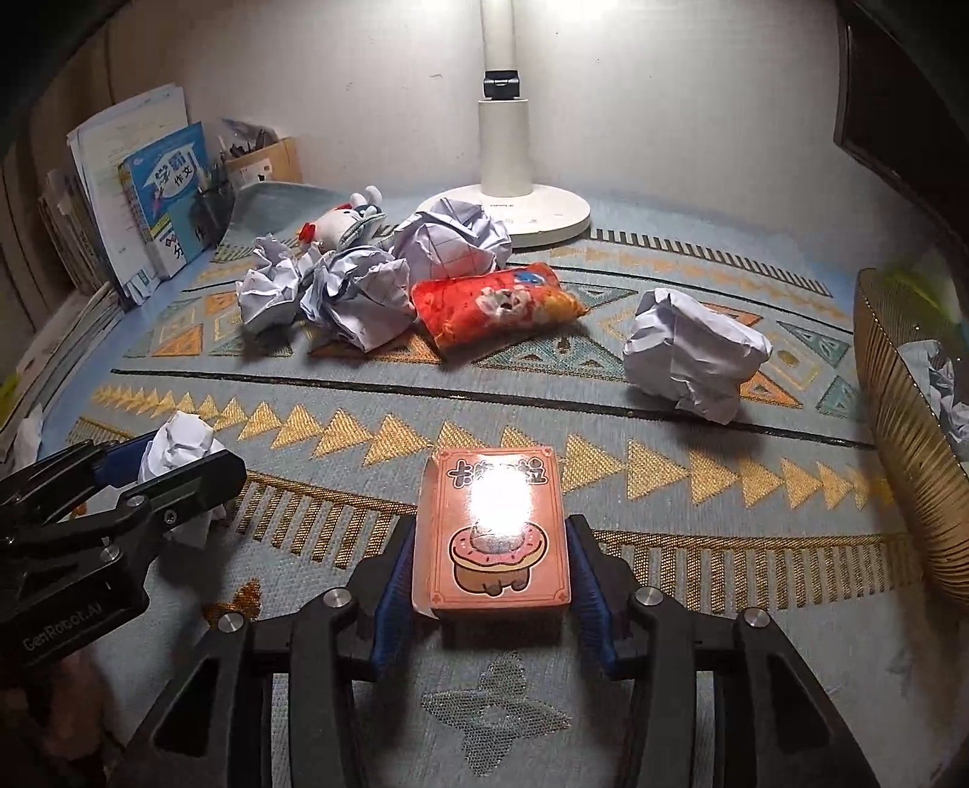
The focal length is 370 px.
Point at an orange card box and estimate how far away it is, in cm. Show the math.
Position in the image: (492, 537)
Edge pixels: (418, 534), (563, 525)
Apparent size = √((563 − 418)² + (534 − 525)²) = 145 px
Actual size ≈ 4.4 cm
Distance from the camera = focal length × actual size / apparent size = 370 × 4.4 / 145 = 11.2 cm
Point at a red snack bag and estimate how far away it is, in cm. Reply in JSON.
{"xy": [513, 299], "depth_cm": 17.9}
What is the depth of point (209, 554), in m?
0.12
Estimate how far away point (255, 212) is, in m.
0.33
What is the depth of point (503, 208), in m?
0.28
